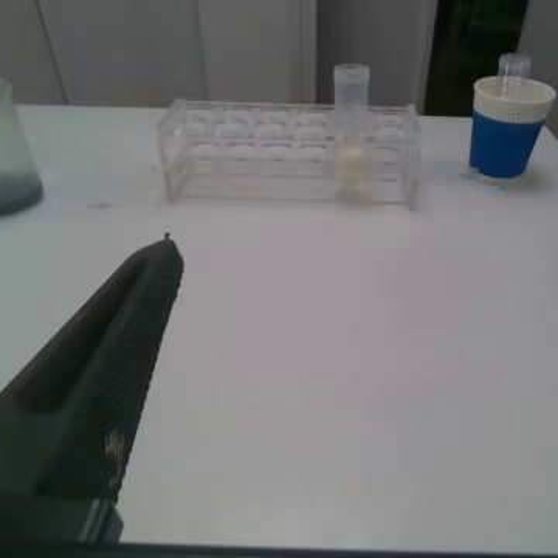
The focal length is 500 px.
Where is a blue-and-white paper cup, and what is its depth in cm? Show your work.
Pixel: (509, 117)
Edge pixels: (509, 177), (515, 95)
Size in the image = √((515 - 509)² + (177 - 95)²) = 82 px
Physical size ≈ 8.4 cm
Depth = focal length × physical size / size in the image = 500 × 8.4 / 82 = 51.2 cm
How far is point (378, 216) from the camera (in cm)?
47.1
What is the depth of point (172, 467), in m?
0.274
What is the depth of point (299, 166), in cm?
47.4
